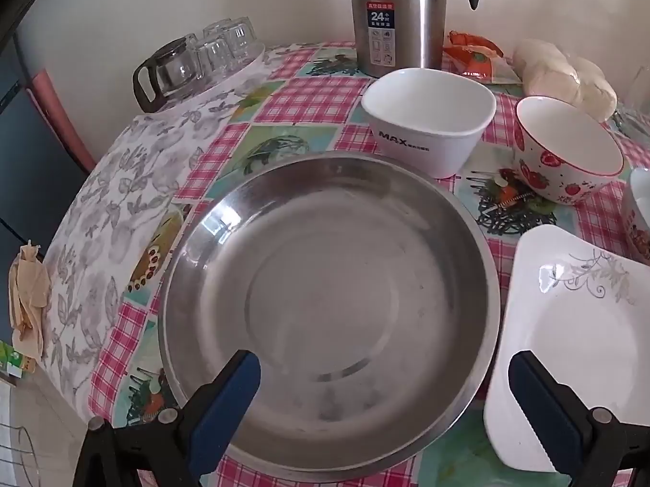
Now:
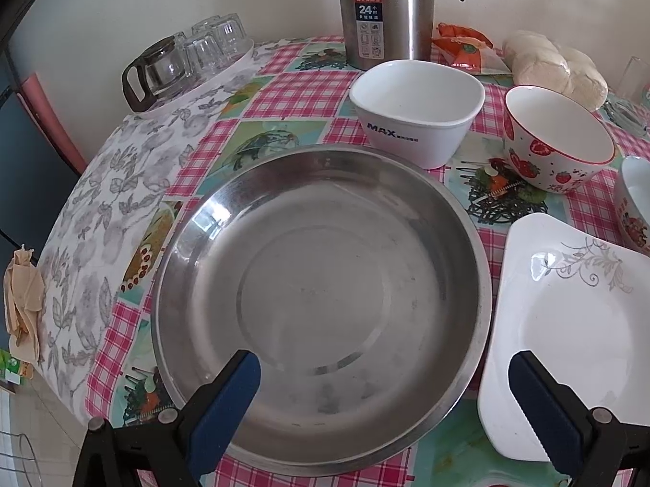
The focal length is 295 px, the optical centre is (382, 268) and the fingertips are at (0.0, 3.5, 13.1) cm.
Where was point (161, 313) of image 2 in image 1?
[168, 314]
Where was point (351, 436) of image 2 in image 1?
[356, 443]
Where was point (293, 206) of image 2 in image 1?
[303, 212]
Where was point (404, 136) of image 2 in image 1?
[415, 145]
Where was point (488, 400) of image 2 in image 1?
[494, 410]
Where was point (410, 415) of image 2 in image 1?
[416, 423]
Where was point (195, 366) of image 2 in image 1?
[202, 369]
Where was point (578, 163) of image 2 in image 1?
[587, 174]
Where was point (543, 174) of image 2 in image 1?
[552, 186]
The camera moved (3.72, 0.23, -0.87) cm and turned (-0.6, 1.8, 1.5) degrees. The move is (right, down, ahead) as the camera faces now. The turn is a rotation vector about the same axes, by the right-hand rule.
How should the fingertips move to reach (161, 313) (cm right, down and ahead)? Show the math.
Match in image 1: (168, 314)
Lens distortion: too large to triangulate
Depth by eye: about 16.5 cm
Right of the camera: about -15.8 cm
Down from the camera: about 3.2 cm
Offset = (right, down, depth) - fingertips = (-15.8, 3.2, 16.5) - (0.0, 3.5, 13.1) = (-15.8, -0.3, 3.4) cm
If I closed now, would that point be between the fingertips? no
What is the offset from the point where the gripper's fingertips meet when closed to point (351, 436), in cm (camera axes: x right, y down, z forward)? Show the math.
Match in image 1: (356, 443)
Lens distortion: too large to triangulate
Depth by eye: about 15.2 cm
Right of the camera: about -1.8 cm
Down from the camera: about 9.8 cm
Offset = (right, down, depth) - fingertips = (-1.8, 9.8, 15.2) - (0.0, 3.5, 13.1) = (-1.8, 6.3, 2.1) cm
If I closed now, would that point be between the fingertips? no
